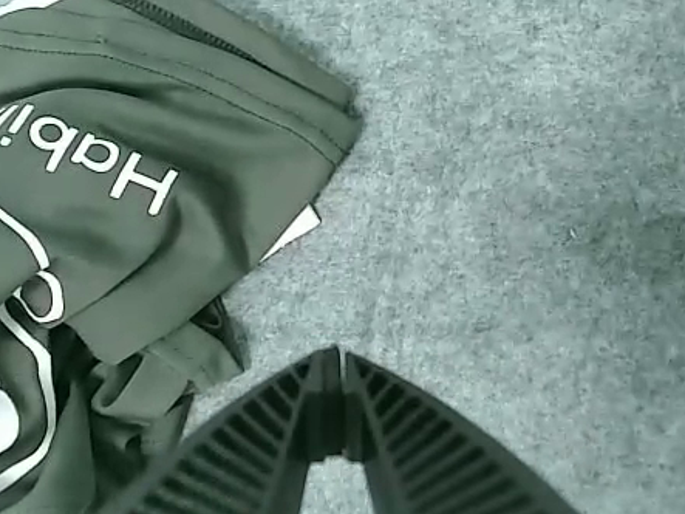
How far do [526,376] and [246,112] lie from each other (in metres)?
0.142

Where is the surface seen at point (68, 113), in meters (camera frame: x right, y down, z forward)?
(-0.094, -0.049, 0.246)

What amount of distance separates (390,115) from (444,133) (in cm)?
2.3

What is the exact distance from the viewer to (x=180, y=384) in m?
0.256

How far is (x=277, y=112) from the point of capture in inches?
10.22

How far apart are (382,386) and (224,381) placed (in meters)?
0.158

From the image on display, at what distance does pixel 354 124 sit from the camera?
0.266 meters

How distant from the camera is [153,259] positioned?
249 millimetres

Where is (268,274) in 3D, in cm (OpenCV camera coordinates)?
(-2.9, 0.7, 27.7)

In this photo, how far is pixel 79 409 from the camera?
0.260m

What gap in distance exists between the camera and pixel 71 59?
0.849 feet

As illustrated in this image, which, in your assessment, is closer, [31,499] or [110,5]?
[31,499]

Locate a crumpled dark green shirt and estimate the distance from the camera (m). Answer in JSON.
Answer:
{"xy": [30, 263], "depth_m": 0.227}

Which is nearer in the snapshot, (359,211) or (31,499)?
(31,499)

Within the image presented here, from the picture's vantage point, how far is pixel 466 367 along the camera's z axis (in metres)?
0.259

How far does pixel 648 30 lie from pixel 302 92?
13.4 centimetres

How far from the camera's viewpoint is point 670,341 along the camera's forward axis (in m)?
0.246
